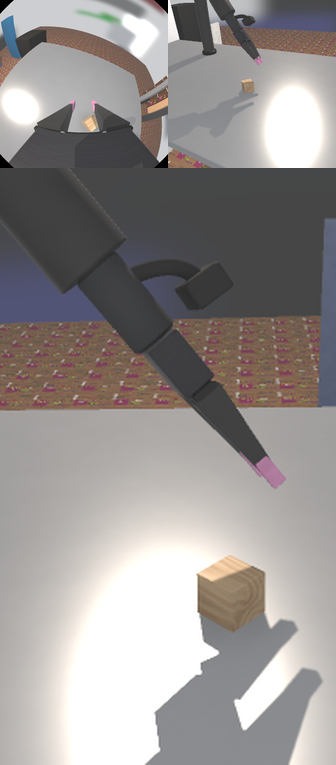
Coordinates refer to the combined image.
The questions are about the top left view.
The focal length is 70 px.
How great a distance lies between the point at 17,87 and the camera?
200 mm

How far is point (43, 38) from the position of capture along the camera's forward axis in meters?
0.89

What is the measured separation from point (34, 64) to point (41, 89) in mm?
165

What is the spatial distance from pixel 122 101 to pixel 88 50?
7.262 ft

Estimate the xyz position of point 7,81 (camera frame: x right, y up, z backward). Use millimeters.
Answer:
(-398, 10, -187)

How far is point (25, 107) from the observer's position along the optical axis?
0.18 metres

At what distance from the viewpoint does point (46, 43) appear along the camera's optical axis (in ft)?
1.33

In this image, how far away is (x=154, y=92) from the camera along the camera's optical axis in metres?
0.85

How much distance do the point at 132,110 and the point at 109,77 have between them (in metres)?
0.23

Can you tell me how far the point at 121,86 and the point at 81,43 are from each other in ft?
8.27

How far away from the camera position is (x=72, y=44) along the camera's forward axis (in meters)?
2.13

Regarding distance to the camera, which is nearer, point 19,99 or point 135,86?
point 19,99

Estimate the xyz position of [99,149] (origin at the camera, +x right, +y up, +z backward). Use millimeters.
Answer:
(9, -38, -26)

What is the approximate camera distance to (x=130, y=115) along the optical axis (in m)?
0.27

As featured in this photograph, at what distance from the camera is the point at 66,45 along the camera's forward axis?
203.7 cm

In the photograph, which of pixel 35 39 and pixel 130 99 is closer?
pixel 130 99

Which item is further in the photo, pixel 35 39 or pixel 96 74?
pixel 35 39
